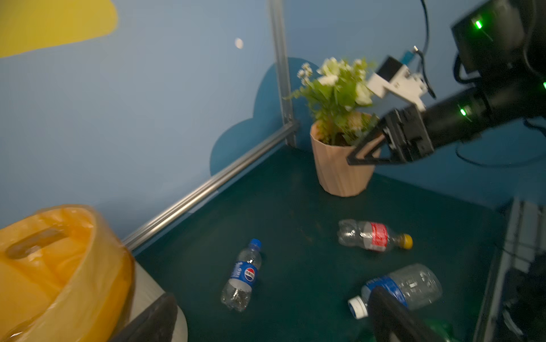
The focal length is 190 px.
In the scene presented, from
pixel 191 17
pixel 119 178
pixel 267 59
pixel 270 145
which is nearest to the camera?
pixel 191 17

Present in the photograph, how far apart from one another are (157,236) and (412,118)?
2.246 ft

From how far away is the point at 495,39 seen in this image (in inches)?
8.37

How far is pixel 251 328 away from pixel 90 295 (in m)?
0.301

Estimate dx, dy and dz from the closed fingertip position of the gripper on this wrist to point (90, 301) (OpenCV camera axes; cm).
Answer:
(-18.1, 5.9, 9.7)

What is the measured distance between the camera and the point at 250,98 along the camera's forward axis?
0.632 meters

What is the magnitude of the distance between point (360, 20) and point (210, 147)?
1.723ft

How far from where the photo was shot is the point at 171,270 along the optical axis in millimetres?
511

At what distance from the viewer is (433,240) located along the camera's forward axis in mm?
471

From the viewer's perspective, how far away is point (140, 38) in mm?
404

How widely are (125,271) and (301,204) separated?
1.558ft

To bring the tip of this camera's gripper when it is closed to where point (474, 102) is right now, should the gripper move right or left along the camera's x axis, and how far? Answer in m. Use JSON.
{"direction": "right", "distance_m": 0.266}

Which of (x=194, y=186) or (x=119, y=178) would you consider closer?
(x=119, y=178)

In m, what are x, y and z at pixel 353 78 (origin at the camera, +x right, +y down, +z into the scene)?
(0.181, -0.213, 0.412)

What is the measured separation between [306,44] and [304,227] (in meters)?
0.541

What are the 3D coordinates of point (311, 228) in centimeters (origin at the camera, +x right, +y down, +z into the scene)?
(12.0, 11.9, 54.8)

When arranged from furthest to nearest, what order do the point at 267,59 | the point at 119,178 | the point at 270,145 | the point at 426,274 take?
the point at 270,145 → the point at 267,59 → the point at 119,178 → the point at 426,274

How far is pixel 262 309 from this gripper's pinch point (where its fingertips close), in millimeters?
380

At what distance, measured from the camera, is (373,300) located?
84 mm

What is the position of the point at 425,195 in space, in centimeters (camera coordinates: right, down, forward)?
(46.8, 3.2, 57.0)

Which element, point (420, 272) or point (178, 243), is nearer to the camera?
point (420, 272)

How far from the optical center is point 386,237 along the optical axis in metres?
0.431

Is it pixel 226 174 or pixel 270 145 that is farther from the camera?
pixel 270 145

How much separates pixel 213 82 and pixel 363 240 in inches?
21.51

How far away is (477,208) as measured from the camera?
51.5 cm

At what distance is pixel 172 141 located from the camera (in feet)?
1.721

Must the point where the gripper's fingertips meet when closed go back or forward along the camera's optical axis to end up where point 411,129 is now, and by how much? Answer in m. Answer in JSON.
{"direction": "forward", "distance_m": 0.167}
